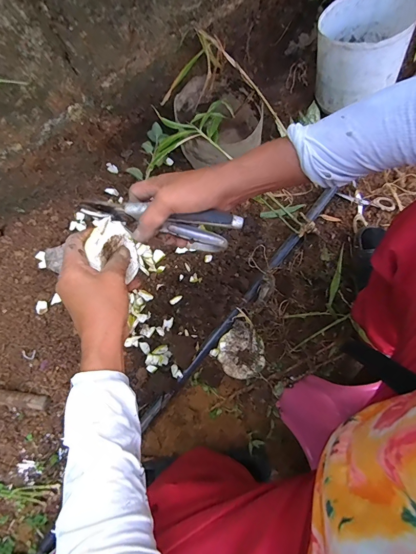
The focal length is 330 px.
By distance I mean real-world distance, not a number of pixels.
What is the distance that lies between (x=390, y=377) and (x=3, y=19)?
2.079 ft

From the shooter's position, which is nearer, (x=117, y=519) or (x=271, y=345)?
(x=117, y=519)

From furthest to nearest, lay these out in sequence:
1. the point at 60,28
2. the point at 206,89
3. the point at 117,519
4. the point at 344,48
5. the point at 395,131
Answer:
the point at 206,89 > the point at 344,48 > the point at 60,28 > the point at 395,131 > the point at 117,519

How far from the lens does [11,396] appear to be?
0.585 meters

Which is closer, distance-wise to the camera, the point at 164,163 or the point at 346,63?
the point at 346,63

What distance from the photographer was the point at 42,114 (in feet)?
1.778

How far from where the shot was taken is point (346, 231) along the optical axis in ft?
2.300

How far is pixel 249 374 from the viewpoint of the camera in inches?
24.89

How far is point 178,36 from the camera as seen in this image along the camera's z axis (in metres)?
0.601

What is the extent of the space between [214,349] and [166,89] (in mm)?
532

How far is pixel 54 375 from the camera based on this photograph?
584mm

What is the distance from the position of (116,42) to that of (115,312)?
45.9cm

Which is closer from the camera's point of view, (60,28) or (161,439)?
(60,28)

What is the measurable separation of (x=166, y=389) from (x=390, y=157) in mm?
499

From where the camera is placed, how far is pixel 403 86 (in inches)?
10.99

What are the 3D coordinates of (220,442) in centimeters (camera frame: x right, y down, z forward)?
(2.4, 31.8, 64.2)

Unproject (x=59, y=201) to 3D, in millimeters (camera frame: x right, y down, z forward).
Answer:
(-308, -156, 690)

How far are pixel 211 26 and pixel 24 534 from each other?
0.985m

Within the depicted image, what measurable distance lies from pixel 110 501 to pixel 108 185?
2.013 ft

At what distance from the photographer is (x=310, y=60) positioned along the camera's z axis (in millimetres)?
772

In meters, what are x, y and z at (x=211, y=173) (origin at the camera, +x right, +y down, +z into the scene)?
(0.003, -0.104, 0.333)

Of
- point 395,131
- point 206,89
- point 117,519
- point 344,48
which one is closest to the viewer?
point 117,519

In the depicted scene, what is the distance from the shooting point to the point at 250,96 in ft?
2.120
